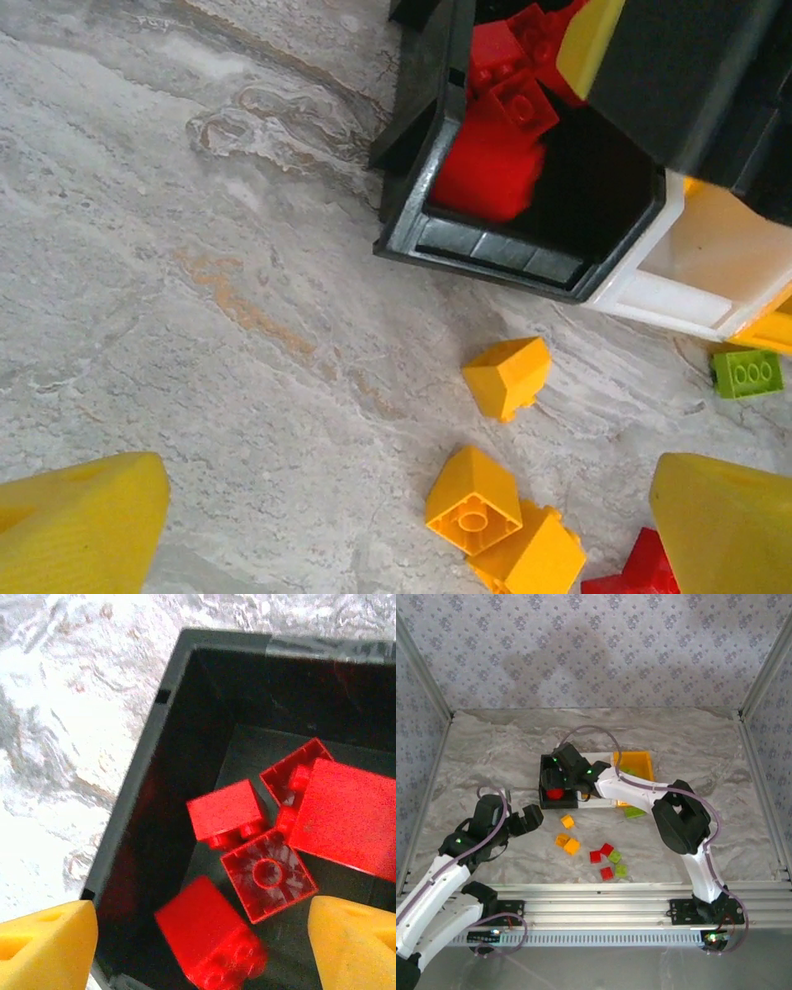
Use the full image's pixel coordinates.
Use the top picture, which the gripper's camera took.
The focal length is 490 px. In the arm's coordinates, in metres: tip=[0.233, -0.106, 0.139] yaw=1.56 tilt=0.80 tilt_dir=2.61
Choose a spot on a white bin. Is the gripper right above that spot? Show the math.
White bin: pixel (694, 265)
Where the gripper would land: (270, 442)
Offset right in the image ≈ 0.268 m
Offset up in the image ≈ 0.108 m
Image right, in the arm's axes = (cos(yaw), sin(yaw)) = (cos(1.56), sin(1.56)) = (0.011, 1.000)
Image up, in the arm's axes = (-sin(yaw), cos(yaw)) = (-1.000, 0.011)
Move = offset right × image right + offset up × image up = 0.268 × (0.011, 1.000) + 0.108 × (-1.000, 0.011) = (-0.105, 0.269) m
Target = tip + move = (0.233, -0.106) + (-0.105, 0.269) = (0.128, 0.163) m
Distance to move = √((-0.105)² + 0.269²) = 0.289 m
Lined up (within 0.02 m)? 0.289 ≥ 0.02, so no
